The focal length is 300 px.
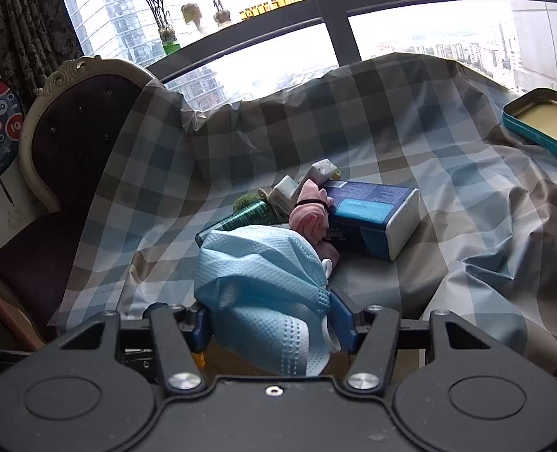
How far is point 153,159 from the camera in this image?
30.01 inches

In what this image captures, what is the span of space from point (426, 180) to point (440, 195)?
69 mm

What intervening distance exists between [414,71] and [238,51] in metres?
0.588

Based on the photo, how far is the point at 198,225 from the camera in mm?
666

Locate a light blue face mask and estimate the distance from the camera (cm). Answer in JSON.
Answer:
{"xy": [263, 277], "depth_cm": 11.4}

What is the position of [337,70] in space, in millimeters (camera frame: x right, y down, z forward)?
(147, -384, 678)

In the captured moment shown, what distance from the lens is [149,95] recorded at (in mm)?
730

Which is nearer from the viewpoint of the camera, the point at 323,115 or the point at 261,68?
the point at 323,115

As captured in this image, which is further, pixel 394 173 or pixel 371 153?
pixel 371 153

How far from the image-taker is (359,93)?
2.177 feet

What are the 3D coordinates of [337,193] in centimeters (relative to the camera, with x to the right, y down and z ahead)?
(8.5, -4.6, 43.6)

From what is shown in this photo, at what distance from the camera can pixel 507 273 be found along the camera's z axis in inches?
10.82

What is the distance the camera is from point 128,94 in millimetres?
737

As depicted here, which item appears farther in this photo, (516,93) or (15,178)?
(15,178)

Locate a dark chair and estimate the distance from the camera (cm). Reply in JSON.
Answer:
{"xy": [63, 178], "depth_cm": 72.2}

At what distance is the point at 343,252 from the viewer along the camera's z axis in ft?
1.364

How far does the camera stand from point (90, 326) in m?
0.075

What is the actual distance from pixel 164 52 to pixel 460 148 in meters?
0.942

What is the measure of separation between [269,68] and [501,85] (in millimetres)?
723
